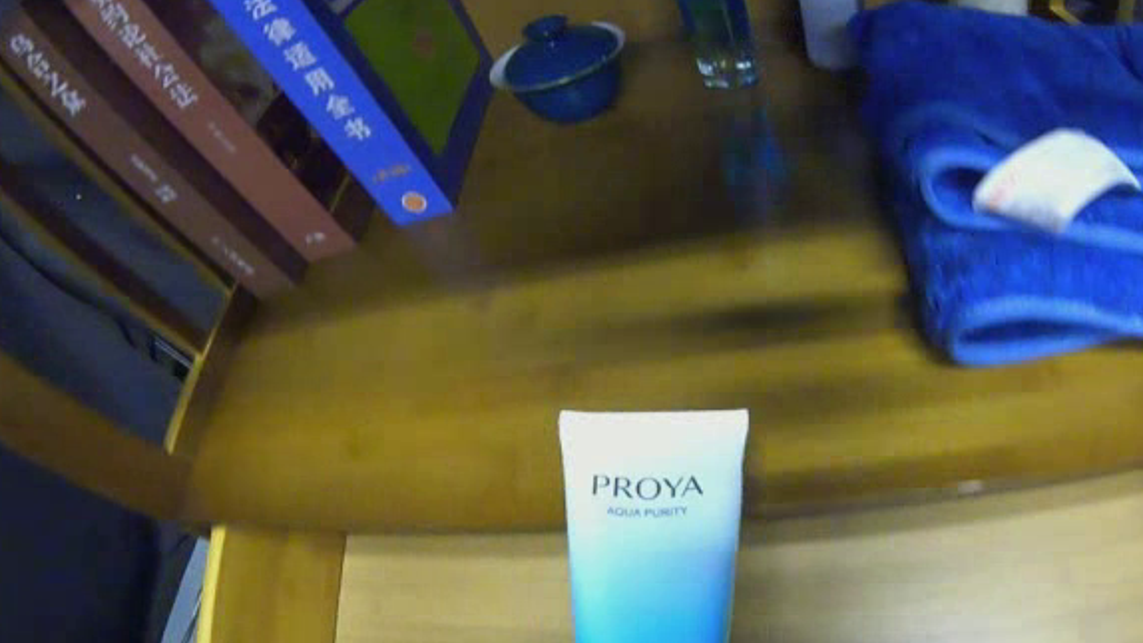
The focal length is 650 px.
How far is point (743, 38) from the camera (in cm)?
29.0
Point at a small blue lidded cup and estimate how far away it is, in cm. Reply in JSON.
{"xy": [558, 70], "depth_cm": 28.7}
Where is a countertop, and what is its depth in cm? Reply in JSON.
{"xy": [602, 357], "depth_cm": 25.2}
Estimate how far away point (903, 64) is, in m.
0.190
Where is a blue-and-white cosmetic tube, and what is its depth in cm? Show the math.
Pixel: (648, 598)
Opposite edges: (574, 633), (730, 631)
Span in pixels = sqrt((730 - 574)**2 + (633 - 631)**2) = 156 px
True span ~ 3.6 cm
Distance from the camera = focal length * true span / span in pixels = 650 * 3.6 / 156 = 15.0 cm
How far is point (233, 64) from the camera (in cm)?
21.9
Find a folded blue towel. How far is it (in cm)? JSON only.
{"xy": [1078, 188], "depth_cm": 14.8}
